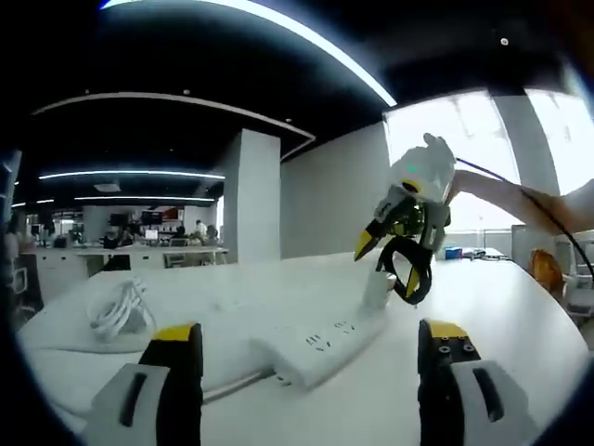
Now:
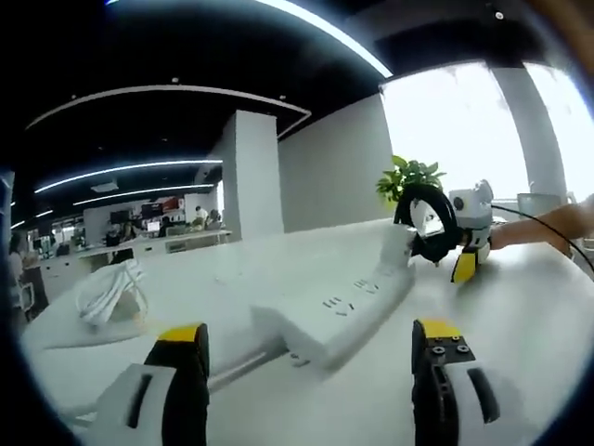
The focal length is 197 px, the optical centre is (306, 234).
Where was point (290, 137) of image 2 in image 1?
[293, 160]
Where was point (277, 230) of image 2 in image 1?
[273, 256]
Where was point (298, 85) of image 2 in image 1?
[304, 108]
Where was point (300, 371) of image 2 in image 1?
[285, 390]
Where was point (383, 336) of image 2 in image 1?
[354, 369]
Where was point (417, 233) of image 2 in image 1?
[397, 280]
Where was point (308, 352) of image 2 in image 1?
[292, 377]
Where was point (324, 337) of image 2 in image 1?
[305, 367]
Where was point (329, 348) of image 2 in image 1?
[309, 378]
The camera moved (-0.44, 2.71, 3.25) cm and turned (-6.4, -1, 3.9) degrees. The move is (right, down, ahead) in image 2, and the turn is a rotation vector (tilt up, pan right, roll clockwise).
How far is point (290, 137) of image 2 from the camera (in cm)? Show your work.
In image 1: (293, 160)
Lens distortion: too large to triangulate
Depth by eye ≈ 351.5 cm
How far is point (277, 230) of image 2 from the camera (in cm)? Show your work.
In image 1: (273, 256)
Lens distortion: small
Corrected for the turn = (273, 256) rotated by (6.4, 1, -3.9) degrees = (278, 236)
Disparity in y = 236 - 230 = 6 px, too small to triangulate
Depth by eye ≈ 291.3 cm
